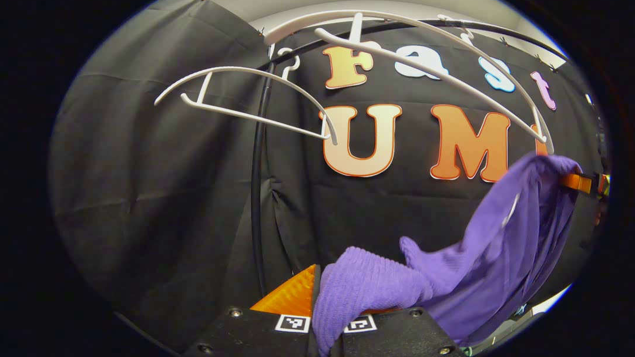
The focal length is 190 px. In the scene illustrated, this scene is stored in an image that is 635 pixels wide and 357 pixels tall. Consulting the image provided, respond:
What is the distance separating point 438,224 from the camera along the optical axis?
0.580 metres

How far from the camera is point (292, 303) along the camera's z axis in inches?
3.29

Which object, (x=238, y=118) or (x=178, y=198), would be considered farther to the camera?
(x=238, y=118)

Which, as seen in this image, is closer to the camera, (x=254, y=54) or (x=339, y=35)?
(x=339, y=35)

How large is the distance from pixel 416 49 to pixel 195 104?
2.845ft

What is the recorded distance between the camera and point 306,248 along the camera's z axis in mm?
842

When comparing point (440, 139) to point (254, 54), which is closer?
point (440, 139)

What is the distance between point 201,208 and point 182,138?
0.253m

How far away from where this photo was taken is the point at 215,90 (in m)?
0.540

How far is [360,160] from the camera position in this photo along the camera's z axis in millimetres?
700

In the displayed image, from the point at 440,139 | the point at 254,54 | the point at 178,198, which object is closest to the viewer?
the point at 178,198

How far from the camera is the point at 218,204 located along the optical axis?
0.583m

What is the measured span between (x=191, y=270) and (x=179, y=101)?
0.603m

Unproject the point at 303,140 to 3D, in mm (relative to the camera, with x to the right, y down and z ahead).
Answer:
(-60, -189, 799)

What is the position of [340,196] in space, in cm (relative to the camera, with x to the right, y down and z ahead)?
(9.3, 8.4, 73.9)

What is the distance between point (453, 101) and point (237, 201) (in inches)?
36.78

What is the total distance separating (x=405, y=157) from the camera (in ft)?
2.047

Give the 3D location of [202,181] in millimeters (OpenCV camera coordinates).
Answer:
(-372, 10, 525)

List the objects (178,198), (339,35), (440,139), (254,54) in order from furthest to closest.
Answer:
1. (254,54)
2. (440,139)
3. (178,198)
4. (339,35)

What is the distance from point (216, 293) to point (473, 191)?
1.041 m

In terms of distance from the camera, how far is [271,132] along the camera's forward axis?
785 millimetres

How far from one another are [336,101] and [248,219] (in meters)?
0.648

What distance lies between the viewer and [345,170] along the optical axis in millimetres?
727
